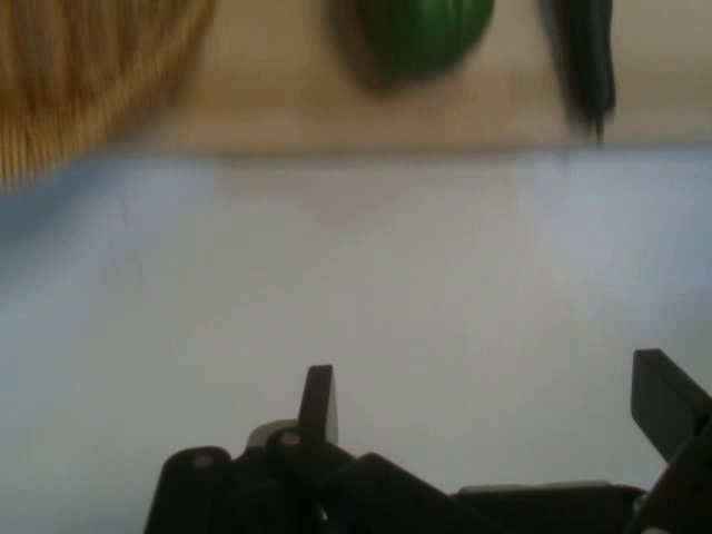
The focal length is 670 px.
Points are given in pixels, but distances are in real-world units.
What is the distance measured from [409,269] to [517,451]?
110 mm

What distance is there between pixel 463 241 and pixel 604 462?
0.447ft

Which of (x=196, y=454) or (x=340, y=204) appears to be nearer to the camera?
(x=196, y=454)

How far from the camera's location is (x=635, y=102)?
14.45 inches

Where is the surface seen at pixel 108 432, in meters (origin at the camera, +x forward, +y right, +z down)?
(0.343, -0.126, 0.084)

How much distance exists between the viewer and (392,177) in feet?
1.22

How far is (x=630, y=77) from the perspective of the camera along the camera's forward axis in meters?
0.37

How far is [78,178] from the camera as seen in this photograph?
36.1cm

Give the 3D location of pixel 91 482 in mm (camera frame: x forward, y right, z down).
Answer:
(339, -132, 108)

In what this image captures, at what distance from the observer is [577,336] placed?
36.3 centimetres

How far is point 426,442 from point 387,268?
9.3 centimetres

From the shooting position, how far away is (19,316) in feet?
1.15

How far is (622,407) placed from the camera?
14.13 inches

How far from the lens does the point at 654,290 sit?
1.213 ft

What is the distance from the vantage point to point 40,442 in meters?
0.34

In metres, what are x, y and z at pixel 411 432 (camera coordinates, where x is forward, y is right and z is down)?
(0.351, 0.028, 0.087)

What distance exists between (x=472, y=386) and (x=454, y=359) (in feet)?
0.06

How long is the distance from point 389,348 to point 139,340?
0.13 metres

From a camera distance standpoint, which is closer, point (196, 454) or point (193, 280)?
point (196, 454)
